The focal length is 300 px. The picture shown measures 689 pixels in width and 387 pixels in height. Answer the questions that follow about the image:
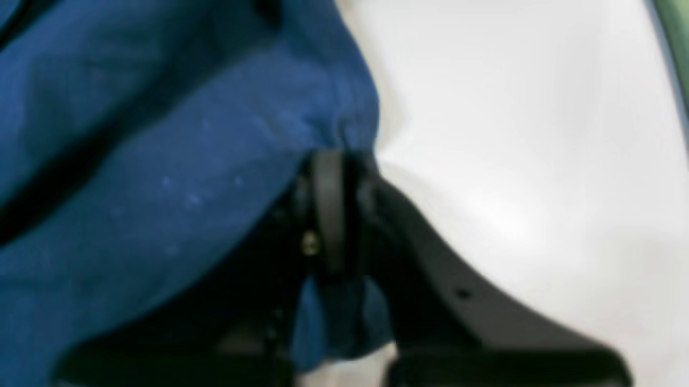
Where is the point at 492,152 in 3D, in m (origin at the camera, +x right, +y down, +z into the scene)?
(0.057, -0.016, 0.115)

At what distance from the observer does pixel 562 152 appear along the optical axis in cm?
11.6

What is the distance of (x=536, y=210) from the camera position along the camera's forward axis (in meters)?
0.114

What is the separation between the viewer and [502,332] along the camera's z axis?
48mm

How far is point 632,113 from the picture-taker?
0.120m

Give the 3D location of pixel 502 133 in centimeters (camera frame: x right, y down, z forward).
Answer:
(6.1, -2.4, 11.5)

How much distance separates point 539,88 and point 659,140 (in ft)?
0.182

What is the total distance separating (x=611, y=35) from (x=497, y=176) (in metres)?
0.080

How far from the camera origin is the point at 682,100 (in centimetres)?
12.1

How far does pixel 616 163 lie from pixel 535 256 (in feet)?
0.170

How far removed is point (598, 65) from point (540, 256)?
8.3 cm

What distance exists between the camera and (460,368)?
3.7 cm

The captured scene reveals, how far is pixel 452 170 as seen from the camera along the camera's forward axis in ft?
0.371

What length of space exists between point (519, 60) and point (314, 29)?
82mm

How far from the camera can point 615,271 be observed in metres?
0.115

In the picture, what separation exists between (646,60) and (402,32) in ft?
0.343

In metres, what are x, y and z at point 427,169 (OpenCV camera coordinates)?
(0.031, -0.009, 0.113)

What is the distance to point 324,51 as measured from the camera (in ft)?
0.364
